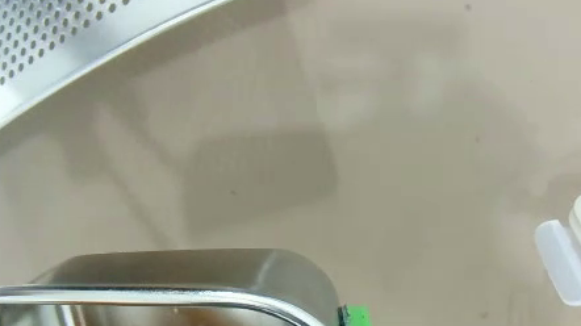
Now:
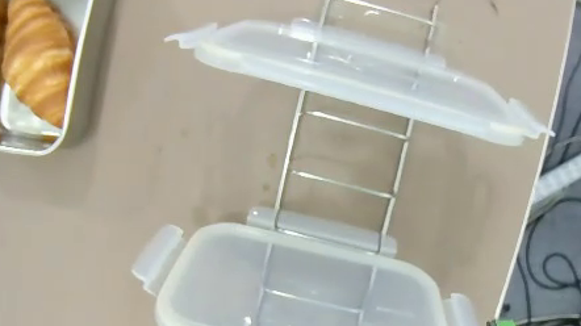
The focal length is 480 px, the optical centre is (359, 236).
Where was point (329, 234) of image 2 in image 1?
out of view
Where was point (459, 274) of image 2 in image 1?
out of view
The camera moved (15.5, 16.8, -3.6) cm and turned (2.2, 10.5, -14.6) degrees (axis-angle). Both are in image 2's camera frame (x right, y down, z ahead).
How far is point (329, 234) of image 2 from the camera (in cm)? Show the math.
Same point in image 1: out of view, so can't triangulate
Depth by eye ≈ 39.6 cm
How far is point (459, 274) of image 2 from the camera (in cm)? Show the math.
Same point in image 1: out of view, so can't triangulate
Depth by eye ≈ 41.3 cm
